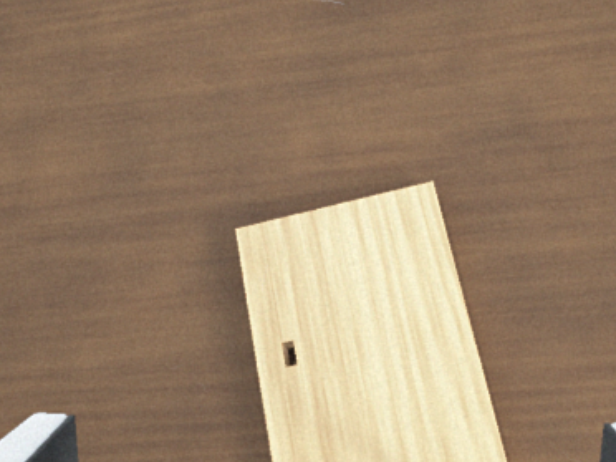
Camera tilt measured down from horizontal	66°
